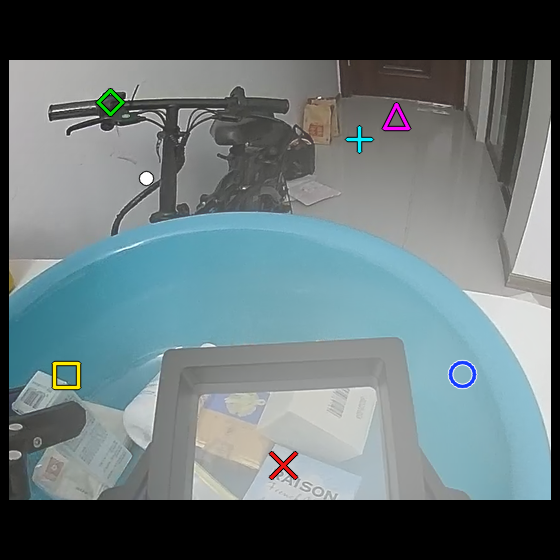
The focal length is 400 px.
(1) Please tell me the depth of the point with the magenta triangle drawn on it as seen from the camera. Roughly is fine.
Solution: approx. 313 cm
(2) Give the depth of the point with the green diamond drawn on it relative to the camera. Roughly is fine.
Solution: approx. 66 cm
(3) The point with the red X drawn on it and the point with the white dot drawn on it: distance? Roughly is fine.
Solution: approx. 129 cm
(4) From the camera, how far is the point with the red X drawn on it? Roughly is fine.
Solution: approx. 10 cm
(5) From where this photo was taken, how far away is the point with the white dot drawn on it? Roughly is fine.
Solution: approx. 125 cm
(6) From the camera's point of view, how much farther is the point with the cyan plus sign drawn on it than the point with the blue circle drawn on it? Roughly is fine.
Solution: approx. 252 cm
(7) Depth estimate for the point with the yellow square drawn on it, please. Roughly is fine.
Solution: approx. 26 cm
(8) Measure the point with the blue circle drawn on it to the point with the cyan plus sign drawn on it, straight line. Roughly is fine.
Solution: approx. 278 cm
